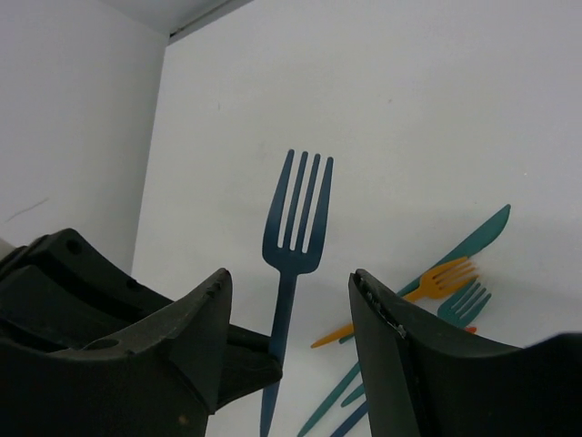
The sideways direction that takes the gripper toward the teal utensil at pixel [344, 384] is right.
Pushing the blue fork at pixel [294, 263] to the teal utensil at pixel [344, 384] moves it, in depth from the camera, farther
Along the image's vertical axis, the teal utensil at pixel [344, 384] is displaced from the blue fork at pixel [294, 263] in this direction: down.
